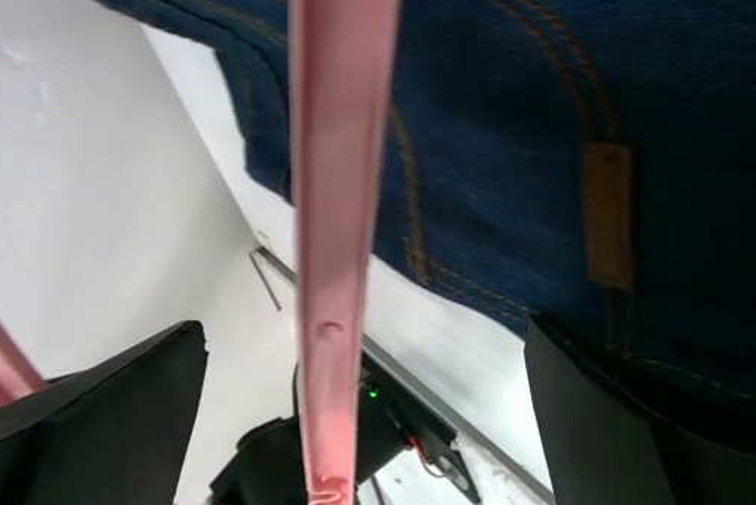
(1) Where's the cloth located at <677, 24> relative to the claw, left or right?
A: left B: right
Solution: B
(2) please estimate depth for the cloth located at <677, 24>
A: 8.0 cm B: 3.6 cm C: 5.3 cm
Solution: A
